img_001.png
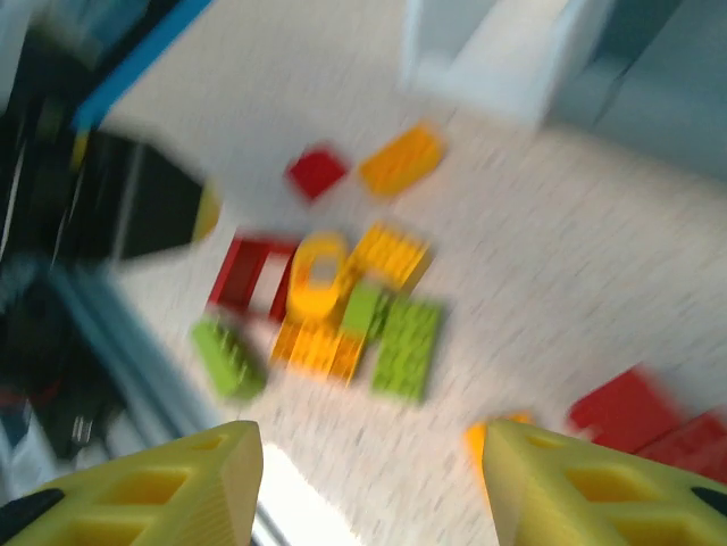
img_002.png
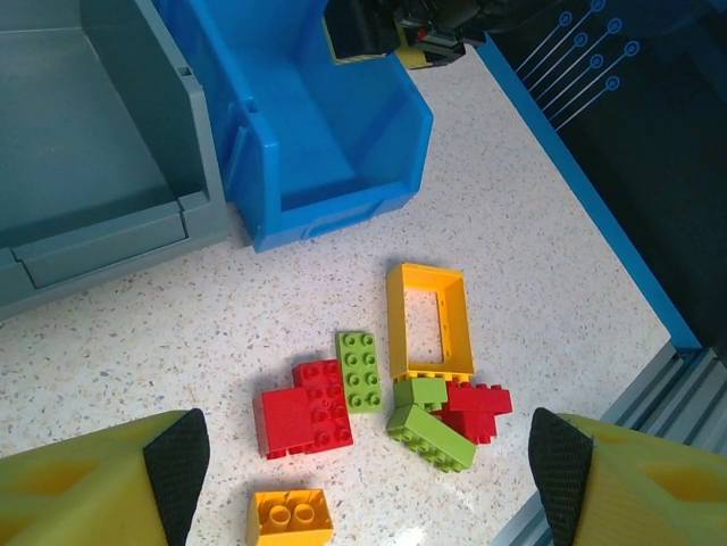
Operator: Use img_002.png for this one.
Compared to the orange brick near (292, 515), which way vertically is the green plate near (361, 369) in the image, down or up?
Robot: Up
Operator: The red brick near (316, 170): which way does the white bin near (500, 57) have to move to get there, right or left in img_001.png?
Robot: Left
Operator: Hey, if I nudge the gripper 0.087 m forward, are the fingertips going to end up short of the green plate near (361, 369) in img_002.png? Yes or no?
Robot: Yes
